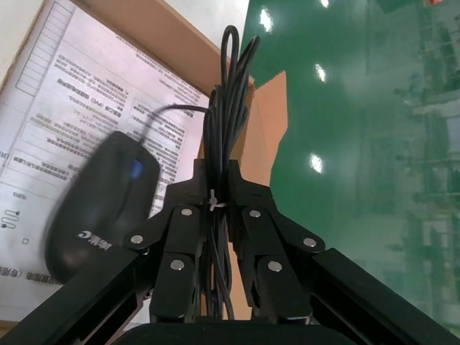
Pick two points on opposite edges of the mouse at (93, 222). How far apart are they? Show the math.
Real size ≈ 10.9 cm
Endpoints: (53, 278), (146, 150)
Apparent size = √((146 − 53)² + (278 − 150)²) = 158 px
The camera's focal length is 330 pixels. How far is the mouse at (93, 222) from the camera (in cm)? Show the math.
Depth = focal length × real size / apparent size = 330 × 10.9 / 158 = 22.8 cm
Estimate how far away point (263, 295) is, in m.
0.085
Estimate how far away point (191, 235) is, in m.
0.103
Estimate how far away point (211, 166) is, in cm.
15.1
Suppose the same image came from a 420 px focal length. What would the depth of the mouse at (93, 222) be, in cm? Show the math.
Depth = focal length × real size / apparent size = 420 × 10.9 / 158 = 29.0 cm
